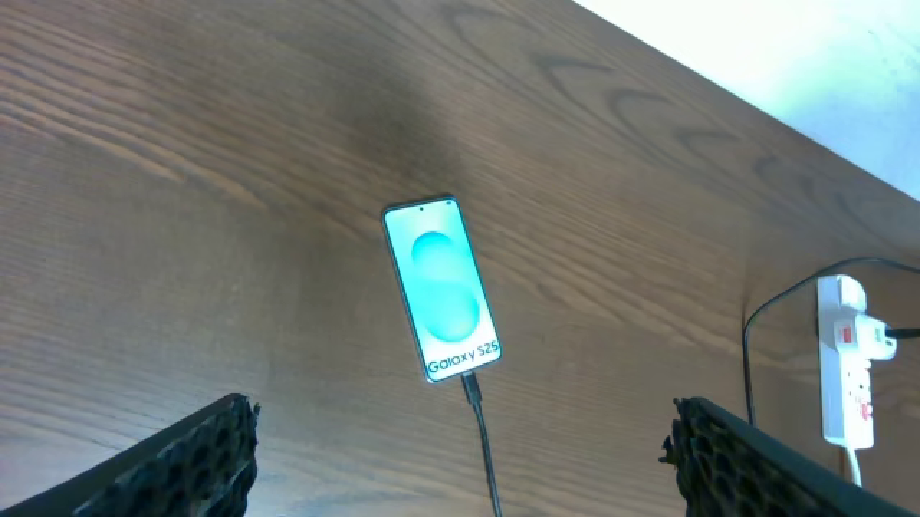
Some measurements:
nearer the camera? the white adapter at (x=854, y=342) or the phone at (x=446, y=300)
the phone
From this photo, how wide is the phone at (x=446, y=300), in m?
approximately 0.068 metres
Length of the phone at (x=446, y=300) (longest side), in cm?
approximately 14.6 centimetres
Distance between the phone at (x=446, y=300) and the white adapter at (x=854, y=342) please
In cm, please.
approximately 49.0 centimetres
